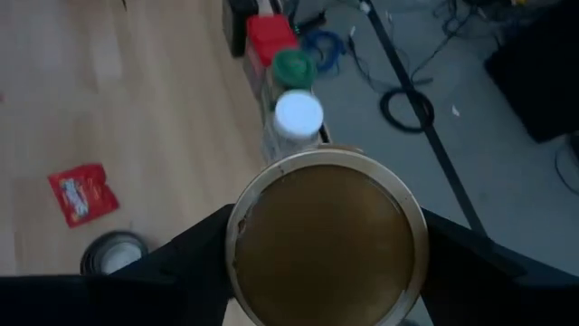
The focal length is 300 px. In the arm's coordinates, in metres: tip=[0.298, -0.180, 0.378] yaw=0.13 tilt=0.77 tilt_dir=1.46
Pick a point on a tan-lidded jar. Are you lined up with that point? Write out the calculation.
Tan-lidded jar: pixel (327, 237)
Where the gripper would land if it went straight down: (321, 214)
Error right in the image: about -0.007 m, ignoring height (the point only appears right of the landing spot because of the viewpoint)
Error up in the image: about -0.011 m
Image right, in the arm's axes = (cos(yaw), sin(yaw)) = (cos(0.13), sin(0.13)) = (0.992, 0.130)
Image up, in the arm's axes = (-sin(yaw), cos(yaw)) = (-0.130, 0.992)
Move = error right * image right + error up * image up = -0.007 * (0.992, 0.130) + (-0.011) * (-0.130, 0.992) = (-0.006, -0.012) m
Goal = tip + move = (0.298, -0.180) + (-0.006, -0.012) = (0.292, -0.192) m
Distance to move = sqrt((-0.006)^2 + (-0.012)^2) = 0.013 m
Lined up (within 0.02 m)? 0.013 < 0.02, so yes
